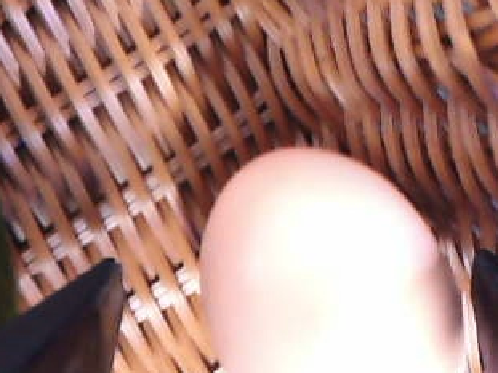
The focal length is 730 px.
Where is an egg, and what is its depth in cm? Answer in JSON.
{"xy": [332, 314], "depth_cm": 11.9}
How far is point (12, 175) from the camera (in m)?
0.138
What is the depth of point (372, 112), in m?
0.135
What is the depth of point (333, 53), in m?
0.137
